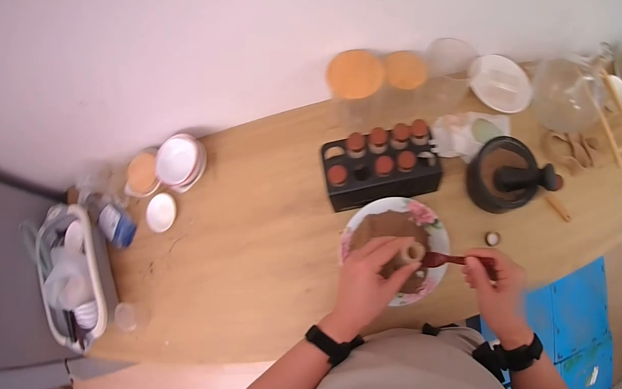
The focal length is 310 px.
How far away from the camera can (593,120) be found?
46.4 centimetres

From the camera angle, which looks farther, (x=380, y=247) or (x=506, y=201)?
(x=506, y=201)

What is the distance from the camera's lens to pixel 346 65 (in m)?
0.497

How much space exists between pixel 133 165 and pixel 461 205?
73.7 centimetres

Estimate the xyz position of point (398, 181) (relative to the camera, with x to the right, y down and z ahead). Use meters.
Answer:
(0.152, -0.022, 0.523)

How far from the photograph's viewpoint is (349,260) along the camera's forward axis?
39.5 cm

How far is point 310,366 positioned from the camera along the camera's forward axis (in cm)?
35.3

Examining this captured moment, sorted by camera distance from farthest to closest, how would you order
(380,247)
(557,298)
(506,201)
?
(557,298) → (506,201) → (380,247)

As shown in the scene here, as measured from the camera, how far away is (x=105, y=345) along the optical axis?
2.105 ft

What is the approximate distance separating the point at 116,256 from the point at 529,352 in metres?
0.885

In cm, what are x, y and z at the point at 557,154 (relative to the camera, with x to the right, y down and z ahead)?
(53.7, -8.0, 51.8)

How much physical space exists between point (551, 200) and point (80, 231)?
1082mm

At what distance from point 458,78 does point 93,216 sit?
37.36 inches

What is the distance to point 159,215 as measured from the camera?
26.17 inches

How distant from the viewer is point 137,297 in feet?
2.130

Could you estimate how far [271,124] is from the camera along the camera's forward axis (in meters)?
0.684

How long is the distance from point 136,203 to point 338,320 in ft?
1.983

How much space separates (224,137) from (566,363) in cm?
163.2

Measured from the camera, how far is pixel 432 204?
0.585 meters

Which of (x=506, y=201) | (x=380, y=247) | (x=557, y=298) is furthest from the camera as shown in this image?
(x=557, y=298)

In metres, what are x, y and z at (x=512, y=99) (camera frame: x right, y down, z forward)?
(0.429, -0.198, 0.538)
